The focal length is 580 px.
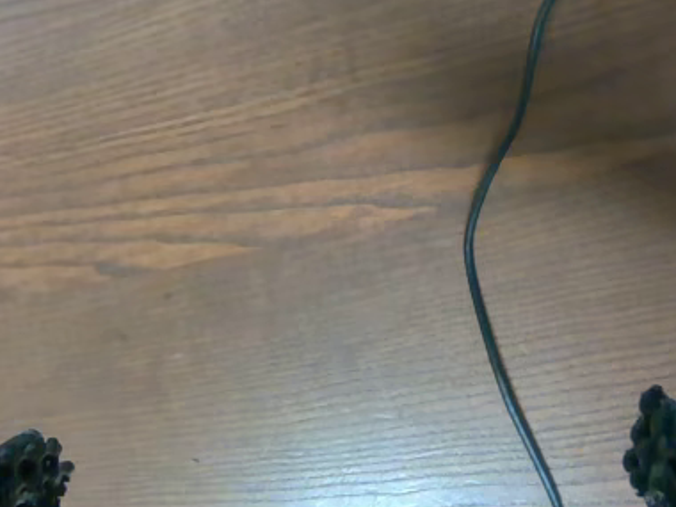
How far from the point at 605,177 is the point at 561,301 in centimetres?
6.8

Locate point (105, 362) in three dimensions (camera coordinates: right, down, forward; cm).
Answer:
(-14.0, 6.5, 34.3)

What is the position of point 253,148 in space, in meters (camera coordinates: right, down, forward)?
(-0.050, -0.062, 0.342)

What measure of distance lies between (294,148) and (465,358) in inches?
5.96

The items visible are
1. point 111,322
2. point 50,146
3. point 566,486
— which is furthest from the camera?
point 50,146

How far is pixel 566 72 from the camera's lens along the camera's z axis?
30.9 cm

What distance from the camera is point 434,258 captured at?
31.0 centimetres

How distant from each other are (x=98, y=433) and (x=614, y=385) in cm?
28.5

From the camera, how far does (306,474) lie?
0.308 metres

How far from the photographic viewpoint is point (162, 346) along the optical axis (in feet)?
1.106

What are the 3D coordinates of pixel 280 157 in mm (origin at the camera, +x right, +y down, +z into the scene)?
(-34, -56, 338)

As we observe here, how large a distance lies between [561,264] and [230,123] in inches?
8.03

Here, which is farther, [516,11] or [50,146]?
[50,146]

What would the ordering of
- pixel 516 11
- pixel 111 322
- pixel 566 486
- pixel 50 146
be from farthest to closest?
pixel 50 146, pixel 111 322, pixel 516 11, pixel 566 486

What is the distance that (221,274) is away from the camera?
33.5cm

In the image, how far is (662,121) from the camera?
0.295 meters

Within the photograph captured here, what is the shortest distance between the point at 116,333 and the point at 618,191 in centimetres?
29.1

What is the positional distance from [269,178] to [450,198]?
0.105 m

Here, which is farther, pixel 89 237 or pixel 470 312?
pixel 89 237

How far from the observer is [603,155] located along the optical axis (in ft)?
0.979

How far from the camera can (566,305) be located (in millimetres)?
292

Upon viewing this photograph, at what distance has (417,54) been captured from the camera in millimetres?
328
